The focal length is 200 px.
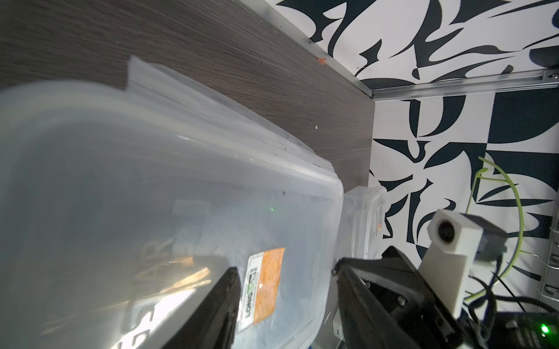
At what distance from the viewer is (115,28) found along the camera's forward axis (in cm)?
12.9

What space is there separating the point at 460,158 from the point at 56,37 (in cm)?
80.4

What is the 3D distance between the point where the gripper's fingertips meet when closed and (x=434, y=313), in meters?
0.160

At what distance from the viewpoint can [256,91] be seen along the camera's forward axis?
23.5 cm

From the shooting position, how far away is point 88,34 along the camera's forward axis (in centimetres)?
12.0

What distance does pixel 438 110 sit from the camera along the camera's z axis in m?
0.597

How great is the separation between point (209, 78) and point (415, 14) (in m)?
0.326

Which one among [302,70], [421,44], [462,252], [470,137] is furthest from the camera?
[470,137]

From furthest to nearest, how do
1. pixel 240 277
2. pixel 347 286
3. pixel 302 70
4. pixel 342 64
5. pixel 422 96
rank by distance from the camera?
1. pixel 422 96
2. pixel 342 64
3. pixel 302 70
4. pixel 240 277
5. pixel 347 286

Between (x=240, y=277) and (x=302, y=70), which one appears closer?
(x=240, y=277)

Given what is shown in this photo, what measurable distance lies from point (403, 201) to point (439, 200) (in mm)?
99

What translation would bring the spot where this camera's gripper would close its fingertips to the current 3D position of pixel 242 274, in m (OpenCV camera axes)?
(-0.048, 0.064, 0.130)

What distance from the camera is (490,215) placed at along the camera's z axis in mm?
549

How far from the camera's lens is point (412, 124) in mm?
641

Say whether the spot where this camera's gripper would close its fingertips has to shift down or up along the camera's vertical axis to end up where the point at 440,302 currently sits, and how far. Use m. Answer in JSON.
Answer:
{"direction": "down", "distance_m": 0.059}

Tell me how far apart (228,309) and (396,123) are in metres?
0.738

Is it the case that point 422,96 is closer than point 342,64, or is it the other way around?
point 342,64

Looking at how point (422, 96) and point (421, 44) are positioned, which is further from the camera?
point (422, 96)

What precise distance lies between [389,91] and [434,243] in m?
0.586

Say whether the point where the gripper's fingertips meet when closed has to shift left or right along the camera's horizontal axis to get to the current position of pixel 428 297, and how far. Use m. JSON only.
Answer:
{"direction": "right", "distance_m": 0.121}

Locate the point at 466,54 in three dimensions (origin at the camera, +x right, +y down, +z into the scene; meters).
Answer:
(0.392, -0.229, 0.419)

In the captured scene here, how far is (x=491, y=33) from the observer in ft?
1.122

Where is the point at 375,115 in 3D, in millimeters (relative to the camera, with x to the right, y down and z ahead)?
(326, -176, 700)

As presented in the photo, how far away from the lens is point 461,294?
160 mm

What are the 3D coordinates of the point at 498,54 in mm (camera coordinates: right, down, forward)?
(452, -226, 410)

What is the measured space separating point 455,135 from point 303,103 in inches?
21.53

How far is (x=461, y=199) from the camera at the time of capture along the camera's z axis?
23.01 inches
